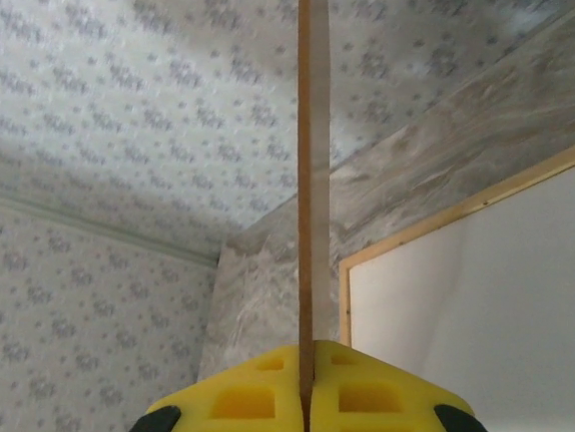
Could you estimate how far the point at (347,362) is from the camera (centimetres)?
7.9

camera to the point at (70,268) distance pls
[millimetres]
888

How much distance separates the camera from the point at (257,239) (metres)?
0.863

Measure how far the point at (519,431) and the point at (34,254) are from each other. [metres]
0.922

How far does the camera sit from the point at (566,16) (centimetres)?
40.4

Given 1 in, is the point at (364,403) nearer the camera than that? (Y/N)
N

